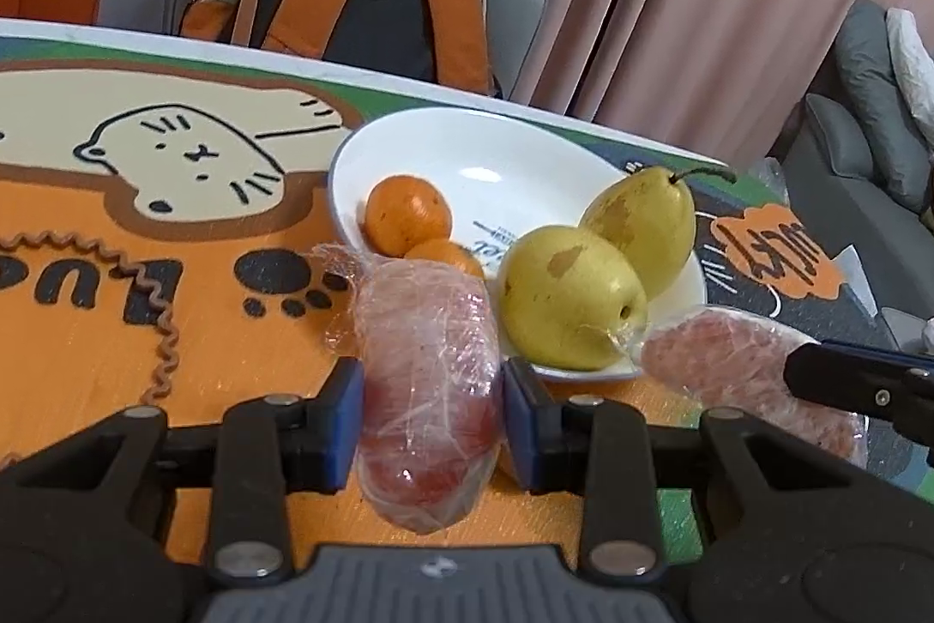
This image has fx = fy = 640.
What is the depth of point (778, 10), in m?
1.649
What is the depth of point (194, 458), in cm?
8.9
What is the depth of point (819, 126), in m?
1.810
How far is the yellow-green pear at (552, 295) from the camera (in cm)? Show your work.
Real size ≈ 6.5 cm
Opposite edges: (498, 288), (647, 308)
Apparent size = sqrt((647 - 498)^2 + (308 - 288)^2) = 150 px
Depth = focal length * real size / apparent size = 640 * 6.5 / 150 = 27.7 cm
